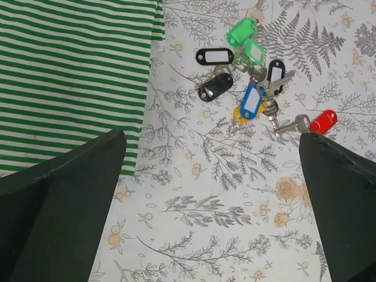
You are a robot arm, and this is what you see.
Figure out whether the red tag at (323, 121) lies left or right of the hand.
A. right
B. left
A
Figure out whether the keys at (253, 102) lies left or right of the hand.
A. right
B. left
A
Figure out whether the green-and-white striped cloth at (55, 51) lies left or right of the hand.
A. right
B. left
B
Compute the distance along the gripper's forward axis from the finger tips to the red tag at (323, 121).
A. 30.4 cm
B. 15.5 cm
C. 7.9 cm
B
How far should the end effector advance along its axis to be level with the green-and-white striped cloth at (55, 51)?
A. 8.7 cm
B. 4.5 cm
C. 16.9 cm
C
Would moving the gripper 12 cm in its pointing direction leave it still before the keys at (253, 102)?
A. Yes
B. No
A
